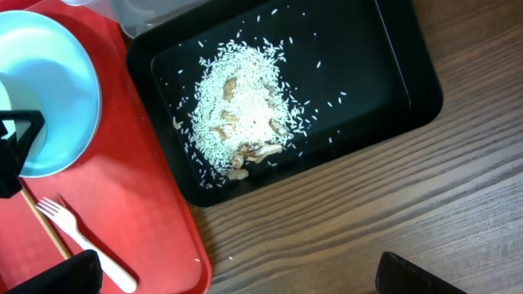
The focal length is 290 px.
move to the round pale plate seen at (x=17, y=43) in tool frame (millimeters; count right and down and forward as positive) = -258, -56, 282
L/R of the chopstick seen at (x=31, y=202) w.r.t. gripper = left
claw tip to the black tray seen at (x=366, y=43) distance (millimeters) = 286
the white fork seen at (x=52, y=210) horizontal offset from tool tip (millimeters; count right as positive) = -234
tool tip to the chopstick seen at (x=31, y=202) along axis (millimeters) = 231
